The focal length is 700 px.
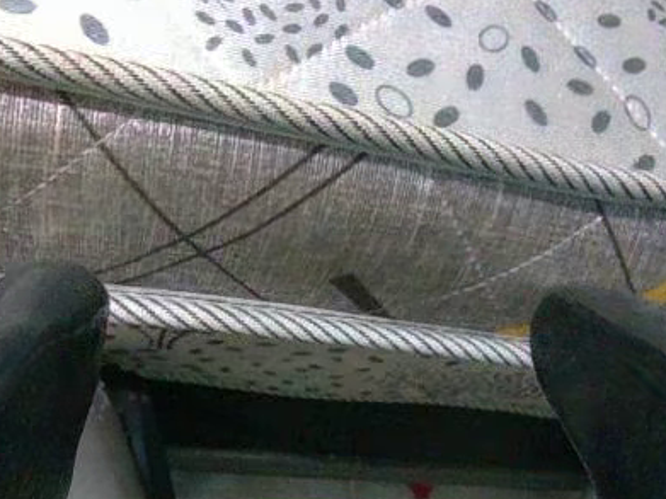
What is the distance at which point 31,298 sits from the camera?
8.3cm

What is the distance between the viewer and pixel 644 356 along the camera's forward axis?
80 millimetres

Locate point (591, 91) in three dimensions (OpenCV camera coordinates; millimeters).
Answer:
(80, -49, 219)

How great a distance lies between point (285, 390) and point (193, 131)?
0.718 feet

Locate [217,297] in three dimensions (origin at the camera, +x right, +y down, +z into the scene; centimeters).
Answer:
(-3.7, 1.5, 21.3)

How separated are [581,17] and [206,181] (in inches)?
5.35

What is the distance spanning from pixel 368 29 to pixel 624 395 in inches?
5.59

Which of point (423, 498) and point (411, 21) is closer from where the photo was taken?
point (411, 21)

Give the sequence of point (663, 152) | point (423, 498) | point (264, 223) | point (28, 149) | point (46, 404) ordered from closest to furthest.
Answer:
point (46, 404), point (28, 149), point (264, 223), point (663, 152), point (423, 498)

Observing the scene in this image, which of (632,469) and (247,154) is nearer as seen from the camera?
(632,469)

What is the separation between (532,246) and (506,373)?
8.1 centimetres

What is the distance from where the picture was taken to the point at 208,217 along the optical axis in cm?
18.5

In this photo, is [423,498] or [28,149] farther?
[423,498]

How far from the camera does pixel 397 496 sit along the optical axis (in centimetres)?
63.1

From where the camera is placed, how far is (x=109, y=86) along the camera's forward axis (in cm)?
16.1

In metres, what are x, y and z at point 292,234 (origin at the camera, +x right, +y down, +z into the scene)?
(-0.012, -0.004, 0.194)

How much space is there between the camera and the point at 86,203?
0.175m

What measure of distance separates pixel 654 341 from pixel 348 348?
162mm

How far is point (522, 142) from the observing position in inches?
7.97

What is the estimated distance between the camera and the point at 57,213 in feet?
0.577

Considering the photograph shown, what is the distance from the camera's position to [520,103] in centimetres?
20.7

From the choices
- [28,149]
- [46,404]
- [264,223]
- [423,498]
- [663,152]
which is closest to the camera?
[46,404]

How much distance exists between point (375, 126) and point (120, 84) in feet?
0.213
